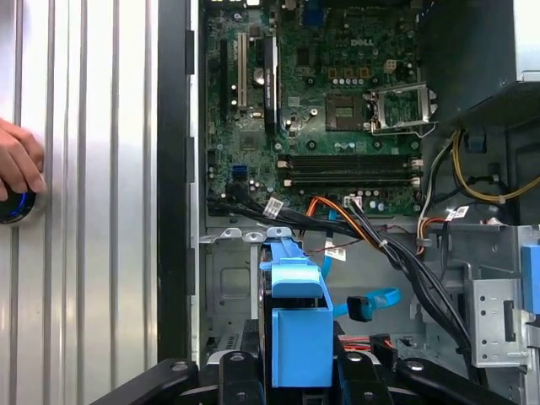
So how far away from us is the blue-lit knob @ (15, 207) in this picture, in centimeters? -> 36.8 centimeters
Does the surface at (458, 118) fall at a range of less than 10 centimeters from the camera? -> no
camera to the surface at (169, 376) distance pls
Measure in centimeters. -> 9.9 centimeters
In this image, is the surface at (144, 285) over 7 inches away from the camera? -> yes
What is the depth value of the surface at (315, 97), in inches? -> 15.2 inches
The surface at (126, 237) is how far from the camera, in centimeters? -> 39.8 centimeters
